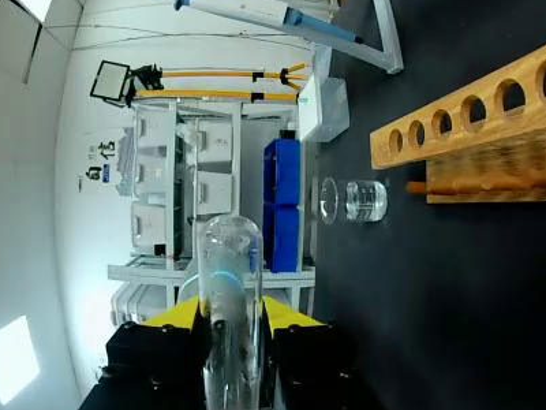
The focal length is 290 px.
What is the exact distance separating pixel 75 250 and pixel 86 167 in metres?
0.775

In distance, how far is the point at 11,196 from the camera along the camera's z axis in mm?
1485

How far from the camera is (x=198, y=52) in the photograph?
87.48 inches

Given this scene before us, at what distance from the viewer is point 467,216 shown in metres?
0.228

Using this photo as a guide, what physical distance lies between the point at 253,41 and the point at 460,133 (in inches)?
101.52

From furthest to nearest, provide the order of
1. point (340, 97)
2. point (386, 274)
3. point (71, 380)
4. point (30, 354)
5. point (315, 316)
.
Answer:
point (71, 380) → point (30, 354) → point (315, 316) → point (340, 97) → point (386, 274)

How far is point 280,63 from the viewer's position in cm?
231.5

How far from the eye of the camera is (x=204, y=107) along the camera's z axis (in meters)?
2.101

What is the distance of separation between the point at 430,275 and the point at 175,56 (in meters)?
2.574

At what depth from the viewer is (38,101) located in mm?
1703

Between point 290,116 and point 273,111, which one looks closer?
point 290,116

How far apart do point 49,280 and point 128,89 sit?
190.3cm

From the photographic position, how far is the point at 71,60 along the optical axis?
6.699 ft

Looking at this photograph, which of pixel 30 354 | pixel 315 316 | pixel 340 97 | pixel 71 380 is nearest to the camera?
pixel 340 97

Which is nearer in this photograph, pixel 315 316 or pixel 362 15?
pixel 362 15

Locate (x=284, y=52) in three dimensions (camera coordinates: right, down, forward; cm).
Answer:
(13.8, -135.0, 231.8)

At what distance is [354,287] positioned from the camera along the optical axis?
0.479 m

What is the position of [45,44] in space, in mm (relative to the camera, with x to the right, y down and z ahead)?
(-1908, -1396, 1604)

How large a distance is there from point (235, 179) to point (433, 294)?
155.8cm

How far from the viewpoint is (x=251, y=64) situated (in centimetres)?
228.5

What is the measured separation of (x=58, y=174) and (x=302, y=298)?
7.919 ft

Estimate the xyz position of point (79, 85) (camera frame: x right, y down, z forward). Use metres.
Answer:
(-1.776, -1.126, 2.078)
